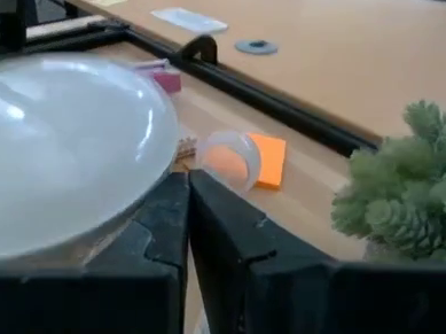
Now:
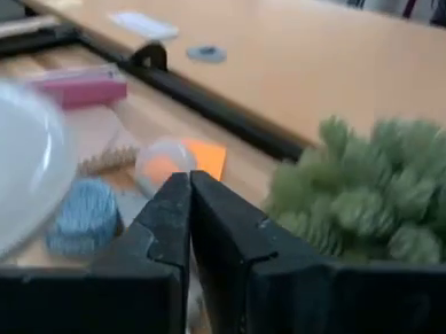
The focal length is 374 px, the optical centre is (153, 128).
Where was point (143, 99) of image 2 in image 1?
[197, 93]
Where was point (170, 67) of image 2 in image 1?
[220, 60]
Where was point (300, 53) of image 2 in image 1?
[356, 44]
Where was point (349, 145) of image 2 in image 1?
[443, 129]
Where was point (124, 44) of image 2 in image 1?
[173, 38]
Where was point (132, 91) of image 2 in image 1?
[185, 85]
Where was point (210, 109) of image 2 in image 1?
[266, 102]
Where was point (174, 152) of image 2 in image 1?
[237, 142]
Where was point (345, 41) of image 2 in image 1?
[404, 32]
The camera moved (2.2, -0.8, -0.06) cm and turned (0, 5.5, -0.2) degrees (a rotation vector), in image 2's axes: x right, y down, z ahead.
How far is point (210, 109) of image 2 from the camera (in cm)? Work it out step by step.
Same point in image 1: (266, 102)
Lens distortion: small
With the camera's turn undone = (266, 102) rotated by (0, -5.5, 0.2) degrees = (228, 103)
Disparity in x = 228 - 210 = 18 px
Pixels from centre = 228 - 153 = 75 px
Depth = (focal length × move right - pixels from centre × move ahead) / disparity = (374 × 2.2 - 75 × (-0.06)) / 18 = (822.8 - (-4.5)) / 18 = 827.3 / 18 = 46.0 cm
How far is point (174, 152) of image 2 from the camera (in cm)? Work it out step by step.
Same point in image 1: (237, 142)
Lens distortion: small
With the camera's turn undone = (237, 142) rotated by (0, -5.5, 0.2) degrees = (200, 142)
Disparity in x = 200 - 174 = 26 px
Pixels from centre = 200 - 153 = 47 px
Depth = (focal length × move right - pixels from centre × move ahead) / disparity = (374 × 2.2 - 47 × (-0.06)) / 26 = (822.8 - (-2.82)) / 26 = 825.62 / 26 = 31.8 cm
